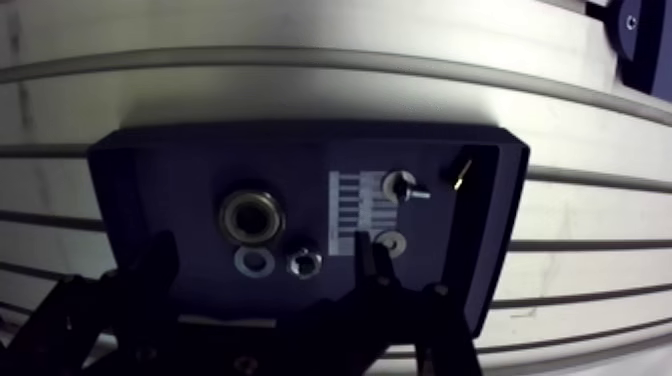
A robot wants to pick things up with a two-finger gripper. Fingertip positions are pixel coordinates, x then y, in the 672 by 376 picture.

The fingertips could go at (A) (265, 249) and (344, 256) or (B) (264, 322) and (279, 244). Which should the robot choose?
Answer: A

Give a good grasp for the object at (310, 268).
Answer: [[271, 285], [343, 217]]

